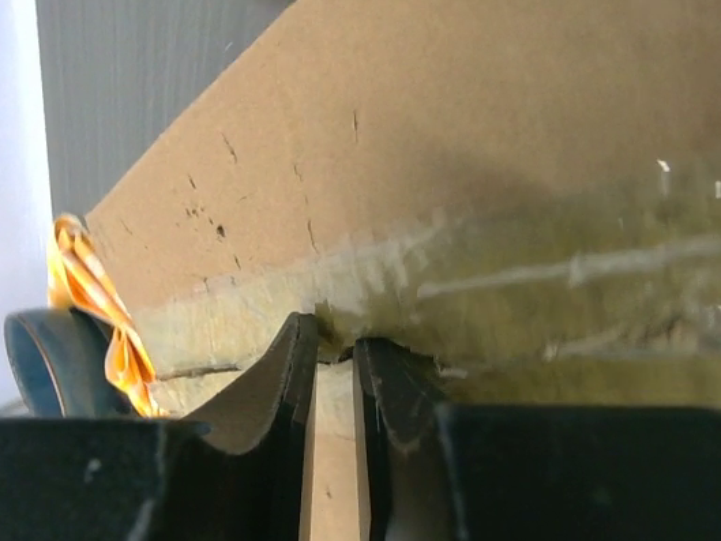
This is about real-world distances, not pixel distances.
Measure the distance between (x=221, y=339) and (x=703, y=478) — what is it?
17.5 centimetres

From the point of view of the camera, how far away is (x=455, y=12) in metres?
0.107

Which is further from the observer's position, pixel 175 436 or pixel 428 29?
pixel 428 29

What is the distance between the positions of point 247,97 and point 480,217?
75 millimetres

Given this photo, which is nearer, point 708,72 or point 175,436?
point 175,436

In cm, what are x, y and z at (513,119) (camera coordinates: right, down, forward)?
(3.0, -3.0, 10.7)

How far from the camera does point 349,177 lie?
0.133 meters

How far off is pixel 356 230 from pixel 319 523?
0.369 ft

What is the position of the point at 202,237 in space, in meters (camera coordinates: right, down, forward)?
(-0.054, -0.011, 0.181)

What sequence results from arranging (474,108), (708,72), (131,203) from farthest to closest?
1. (131,203)
2. (474,108)
3. (708,72)

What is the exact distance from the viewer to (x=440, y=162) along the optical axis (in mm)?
118

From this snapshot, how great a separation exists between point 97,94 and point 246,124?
1.113ft

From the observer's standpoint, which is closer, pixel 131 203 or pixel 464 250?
pixel 464 250

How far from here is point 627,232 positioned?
0.101 meters

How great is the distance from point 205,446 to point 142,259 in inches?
7.61

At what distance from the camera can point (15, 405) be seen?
702 mm

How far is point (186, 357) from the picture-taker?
0.214 metres

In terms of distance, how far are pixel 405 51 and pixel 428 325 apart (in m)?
0.063

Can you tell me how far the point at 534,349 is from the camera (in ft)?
0.383

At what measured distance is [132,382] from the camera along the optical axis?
457 millimetres

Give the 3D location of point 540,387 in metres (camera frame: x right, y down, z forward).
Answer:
(0.039, 0.026, 0.118)

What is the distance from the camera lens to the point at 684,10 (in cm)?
8.5

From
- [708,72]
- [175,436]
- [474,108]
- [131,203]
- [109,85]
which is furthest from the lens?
[109,85]
